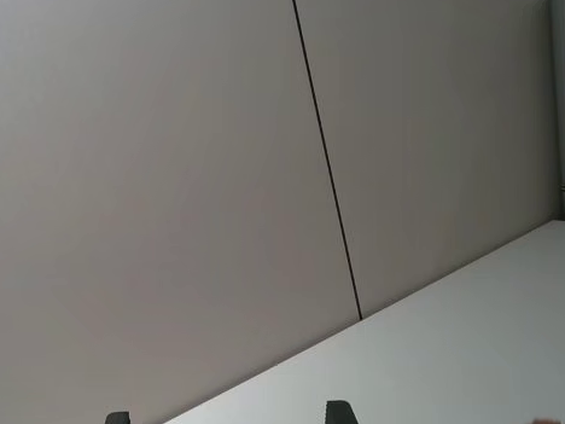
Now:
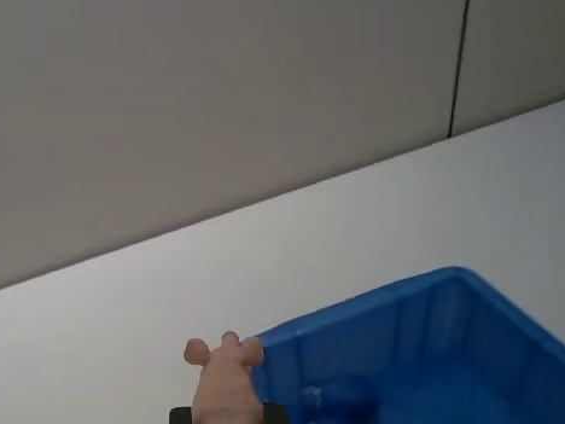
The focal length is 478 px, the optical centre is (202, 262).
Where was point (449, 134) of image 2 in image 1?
[360, 317]
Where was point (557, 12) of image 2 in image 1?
[411, 216]
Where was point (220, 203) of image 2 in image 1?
[167, 411]
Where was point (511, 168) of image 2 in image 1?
[411, 342]
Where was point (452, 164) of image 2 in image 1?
[363, 345]
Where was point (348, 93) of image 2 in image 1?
[262, 300]
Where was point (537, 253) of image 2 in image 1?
[442, 419]
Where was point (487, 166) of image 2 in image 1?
[392, 343]
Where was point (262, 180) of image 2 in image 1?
[203, 384]
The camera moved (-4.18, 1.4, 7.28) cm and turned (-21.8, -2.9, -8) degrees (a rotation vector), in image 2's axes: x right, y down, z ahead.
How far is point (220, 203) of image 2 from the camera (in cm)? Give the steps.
In image 1: (167, 411)
Lens distortion: small
With the camera's turn undone = (167, 411) rotated by (21.8, 2.9, 8) degrees = (185, 221)
Shift in x = 185 - 220 = -35 px
Pixels from centre = 185 - 202 = -17 px
Depth = (focal length × move right - pixels from centre × move ahead) / shift = (478 × (-4.18) - (-17) × 7.28) / (-35) = (-1998.04 - (-123.76)) / (-35) = -1874.28 / (-35) = 53.6 cm
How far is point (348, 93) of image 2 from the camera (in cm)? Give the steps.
In image 1: (262, 300)
Lens distortion: small
With the camera's turn undone = (262, 300) rotated by (21.8, 2.9, 8) degrees = (297, 124)
Shift in x = 297 - 348 = -51 px
Pixels from centre = 297 - 202 = 95 px
Depth = (focal length × move right - pixels from centre × move ahead) / shift = (478 × (-4.18) - 95 × 7.28) / (-51) = (-1998.04 - 691.6) / (-51) = -2689.64 / (-51) = 52.7 cm
